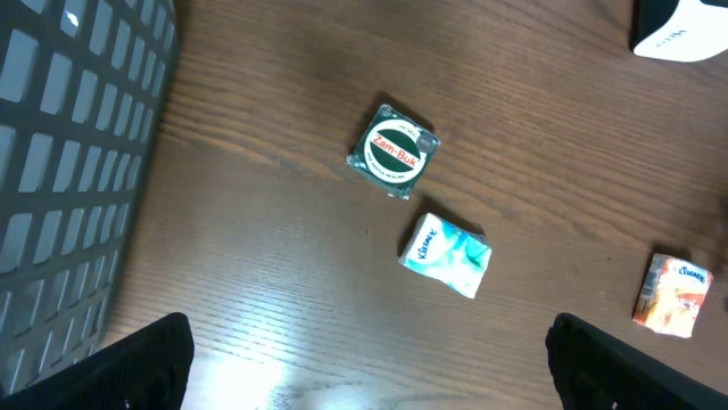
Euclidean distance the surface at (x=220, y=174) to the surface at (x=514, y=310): 310 millimetres
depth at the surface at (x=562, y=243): 374 millimetres
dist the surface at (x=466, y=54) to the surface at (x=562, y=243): 212 millimetres
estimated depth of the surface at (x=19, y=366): 186 millimetres
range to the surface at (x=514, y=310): 368 millimetres
